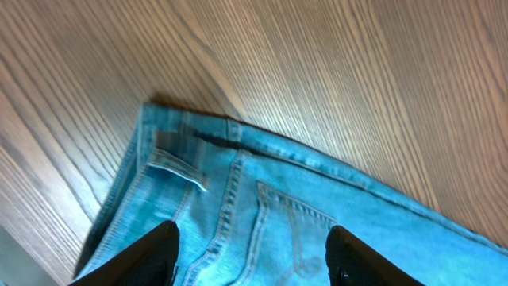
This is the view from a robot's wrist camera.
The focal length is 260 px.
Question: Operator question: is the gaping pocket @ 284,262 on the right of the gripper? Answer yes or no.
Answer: yes

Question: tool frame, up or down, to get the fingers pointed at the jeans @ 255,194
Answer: Down.

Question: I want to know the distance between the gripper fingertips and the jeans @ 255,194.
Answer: Approximately 7.3 in.

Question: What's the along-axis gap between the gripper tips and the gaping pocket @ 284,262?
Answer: About 5.3 in.

